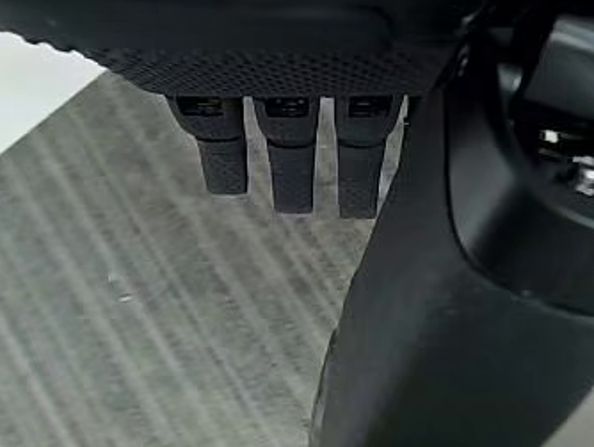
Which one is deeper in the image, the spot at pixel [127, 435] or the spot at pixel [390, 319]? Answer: spot at pixel [127, 435]
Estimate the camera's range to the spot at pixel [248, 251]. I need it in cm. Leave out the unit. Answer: 58.8
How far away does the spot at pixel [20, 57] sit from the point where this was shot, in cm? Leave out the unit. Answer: 54.8
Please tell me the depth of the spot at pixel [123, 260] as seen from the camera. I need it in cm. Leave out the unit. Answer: 62.6
